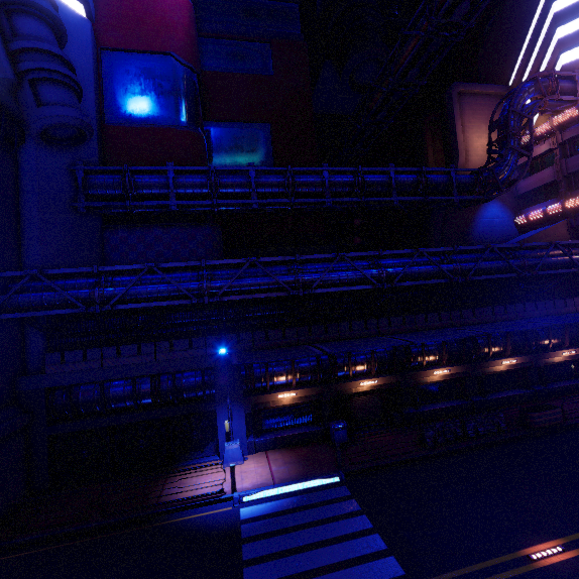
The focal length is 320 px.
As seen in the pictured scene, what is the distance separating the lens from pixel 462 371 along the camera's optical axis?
20452 mm

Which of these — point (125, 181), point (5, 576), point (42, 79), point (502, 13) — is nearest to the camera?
point (5, 576)

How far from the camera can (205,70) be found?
31.6 metres

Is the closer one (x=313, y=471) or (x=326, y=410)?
(x=313, y=471)

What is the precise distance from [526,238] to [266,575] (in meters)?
30.3

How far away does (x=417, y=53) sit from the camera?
21.7 meters

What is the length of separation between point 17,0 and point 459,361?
3011cm

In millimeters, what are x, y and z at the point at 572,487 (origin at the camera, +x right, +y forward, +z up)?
(11007, 12179, -7706)

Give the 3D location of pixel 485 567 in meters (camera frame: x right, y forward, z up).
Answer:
(5.65, 9.09, -7.99)

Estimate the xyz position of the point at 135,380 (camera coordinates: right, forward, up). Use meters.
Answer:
(-8.02, 17.16, -4.78)

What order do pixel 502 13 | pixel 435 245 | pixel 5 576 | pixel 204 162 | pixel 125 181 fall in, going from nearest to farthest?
pixel 5 576, pixel 125 181, pixel 204 162, pixel 435 245, pixel 502 13

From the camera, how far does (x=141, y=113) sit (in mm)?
22460

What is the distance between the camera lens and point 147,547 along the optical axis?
1158 centimetres

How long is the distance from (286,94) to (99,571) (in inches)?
1446

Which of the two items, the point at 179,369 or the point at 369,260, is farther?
the point at 369,260

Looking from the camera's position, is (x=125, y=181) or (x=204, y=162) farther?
(x=204, y=162)

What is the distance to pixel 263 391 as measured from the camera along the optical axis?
18.8m

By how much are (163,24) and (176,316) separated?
20694 mm

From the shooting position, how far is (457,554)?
9.67 meters

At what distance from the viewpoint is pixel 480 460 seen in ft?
48.9

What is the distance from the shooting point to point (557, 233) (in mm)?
27751

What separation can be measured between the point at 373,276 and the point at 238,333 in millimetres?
8372

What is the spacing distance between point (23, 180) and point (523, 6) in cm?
4607
